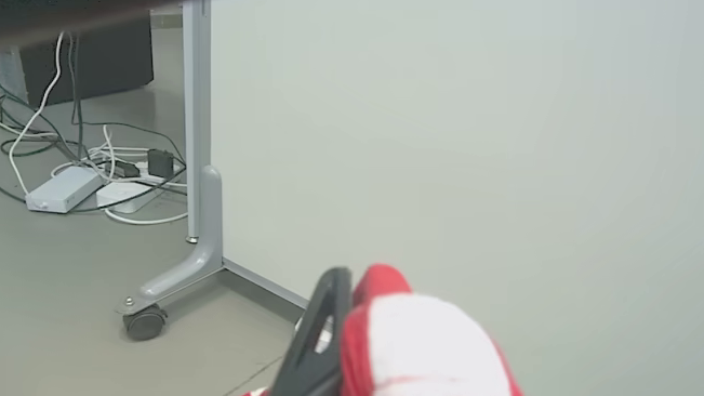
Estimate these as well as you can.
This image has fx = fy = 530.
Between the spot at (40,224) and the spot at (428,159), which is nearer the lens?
the spot at (428,159)
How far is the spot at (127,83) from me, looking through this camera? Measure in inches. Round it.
~84 inches
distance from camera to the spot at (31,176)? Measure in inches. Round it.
~52 inches
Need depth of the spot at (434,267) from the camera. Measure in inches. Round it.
~28 inches
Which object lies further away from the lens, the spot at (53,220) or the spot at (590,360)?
the spot at (53,220)
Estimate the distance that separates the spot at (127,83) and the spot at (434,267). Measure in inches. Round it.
~71 inches
